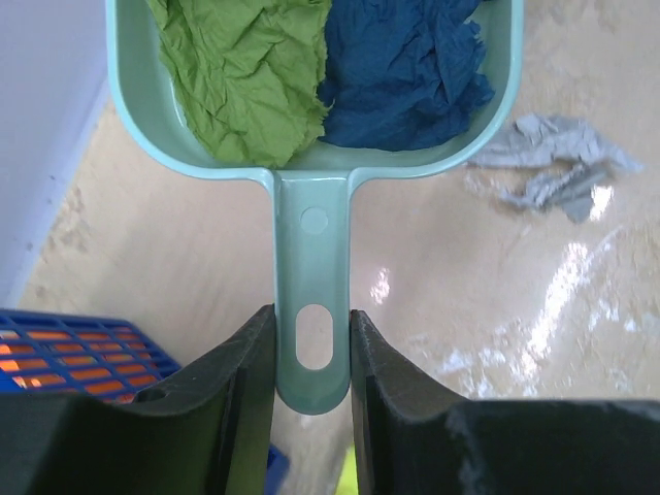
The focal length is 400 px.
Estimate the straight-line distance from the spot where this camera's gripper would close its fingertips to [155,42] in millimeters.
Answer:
119

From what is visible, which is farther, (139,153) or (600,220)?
(139,153)

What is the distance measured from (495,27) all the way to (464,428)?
0.469 ft

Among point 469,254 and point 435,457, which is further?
point 469,254

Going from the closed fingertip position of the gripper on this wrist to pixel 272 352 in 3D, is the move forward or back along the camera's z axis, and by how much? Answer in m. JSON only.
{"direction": "back", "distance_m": 0.027}

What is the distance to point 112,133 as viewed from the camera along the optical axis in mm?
456

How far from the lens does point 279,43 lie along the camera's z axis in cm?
13.3

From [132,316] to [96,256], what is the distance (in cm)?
8.2

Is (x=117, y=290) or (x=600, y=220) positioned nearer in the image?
(x=600, y=220)

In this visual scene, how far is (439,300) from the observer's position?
362 mm

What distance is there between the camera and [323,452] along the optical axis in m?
0.369

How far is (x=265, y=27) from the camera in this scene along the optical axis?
13.2 cm

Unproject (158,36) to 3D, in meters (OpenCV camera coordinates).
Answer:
(-0.067, -0.081, 0.150)

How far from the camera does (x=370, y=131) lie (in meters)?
0.142

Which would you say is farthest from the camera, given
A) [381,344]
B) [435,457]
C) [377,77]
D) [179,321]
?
[179,321]

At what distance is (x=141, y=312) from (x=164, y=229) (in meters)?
0.092

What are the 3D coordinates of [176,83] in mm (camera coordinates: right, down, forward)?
(-59, -62, 147)

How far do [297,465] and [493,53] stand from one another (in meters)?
0.369

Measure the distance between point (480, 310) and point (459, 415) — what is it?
34.4 centimetres

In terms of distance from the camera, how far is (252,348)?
0.101m

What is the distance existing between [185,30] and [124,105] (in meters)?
0.036

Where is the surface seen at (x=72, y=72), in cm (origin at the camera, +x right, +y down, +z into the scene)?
(-29.9, -20.2, 45.0)

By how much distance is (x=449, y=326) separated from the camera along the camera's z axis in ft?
1.174

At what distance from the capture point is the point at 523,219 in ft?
1.163

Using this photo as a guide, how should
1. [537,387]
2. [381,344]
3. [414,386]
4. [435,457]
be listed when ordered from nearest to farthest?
[435,457]
[414,386]
[381,344]
[537,387]

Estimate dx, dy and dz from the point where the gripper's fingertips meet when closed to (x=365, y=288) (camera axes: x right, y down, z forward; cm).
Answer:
(3.5, 1.1, 22.9)

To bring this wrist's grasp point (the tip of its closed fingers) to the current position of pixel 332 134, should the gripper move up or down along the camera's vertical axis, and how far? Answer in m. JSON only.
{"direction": "up", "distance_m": 0.067}
